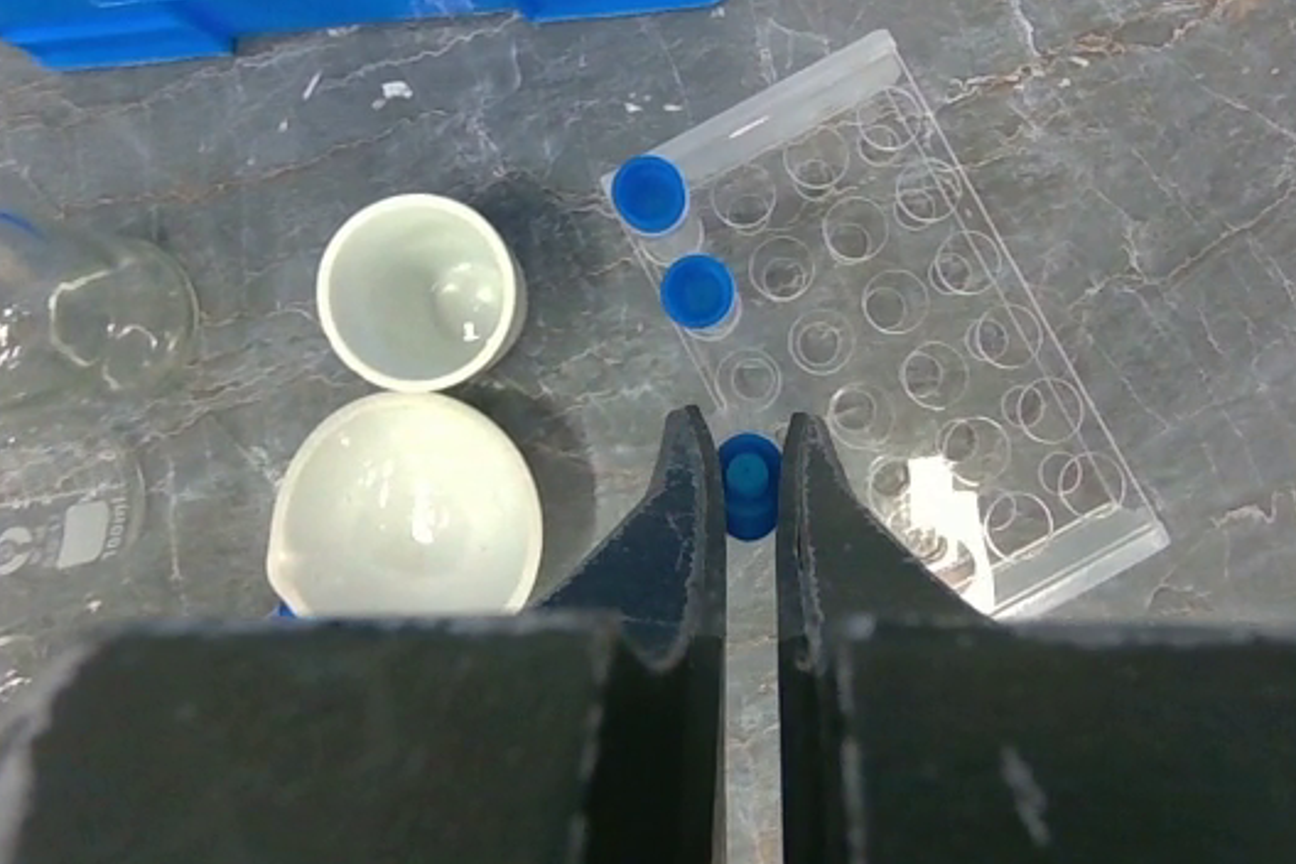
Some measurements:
the small white dish at pixel (411, 516) or the blue cap at pixel (649, 197) in front: The blue cap
